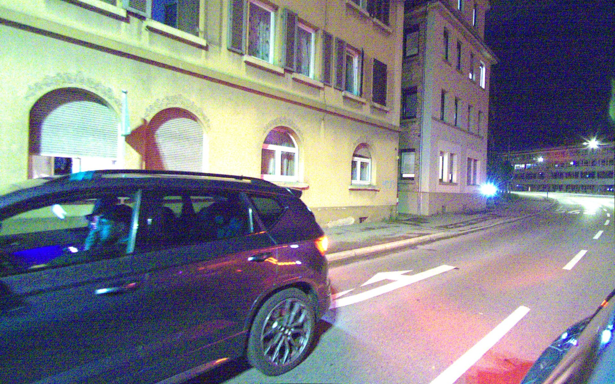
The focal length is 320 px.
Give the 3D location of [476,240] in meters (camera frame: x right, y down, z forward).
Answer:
(5.01, 1.45, 9.19)

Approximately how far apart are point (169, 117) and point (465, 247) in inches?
307

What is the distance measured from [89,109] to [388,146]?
10.3 metres

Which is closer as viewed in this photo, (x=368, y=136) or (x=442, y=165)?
(x=368, y=136)

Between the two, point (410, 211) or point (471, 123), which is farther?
point (471, 123)

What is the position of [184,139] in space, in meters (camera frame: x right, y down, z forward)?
(-2.74, -1.09, 7.33)

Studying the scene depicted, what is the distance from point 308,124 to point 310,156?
95 cm

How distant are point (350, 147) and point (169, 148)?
6297mm

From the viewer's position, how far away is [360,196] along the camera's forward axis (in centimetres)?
1180

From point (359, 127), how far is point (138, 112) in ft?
24.7

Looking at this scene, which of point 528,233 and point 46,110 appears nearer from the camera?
point 46,110

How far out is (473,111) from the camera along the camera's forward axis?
1996 cm

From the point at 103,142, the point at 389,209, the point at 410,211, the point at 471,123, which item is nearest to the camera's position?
the point at 103,142

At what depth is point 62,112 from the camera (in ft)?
18.9

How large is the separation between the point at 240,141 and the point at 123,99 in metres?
2.76

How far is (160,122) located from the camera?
6.95m

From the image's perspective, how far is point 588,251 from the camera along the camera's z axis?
25.3ft

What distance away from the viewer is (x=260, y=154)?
858 centimetres

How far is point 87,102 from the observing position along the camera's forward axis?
5972 millimetres

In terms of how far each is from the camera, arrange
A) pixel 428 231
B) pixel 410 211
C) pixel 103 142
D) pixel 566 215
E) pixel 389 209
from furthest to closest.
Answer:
1. pixel 566 215
2. pixel 410 211
3. pixel 389 209
4. pixel 428 231
5. pixel 103 142

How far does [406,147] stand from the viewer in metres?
16.8

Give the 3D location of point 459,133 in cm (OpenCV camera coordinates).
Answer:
(888, -300, 1809)

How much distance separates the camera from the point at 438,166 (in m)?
16.2
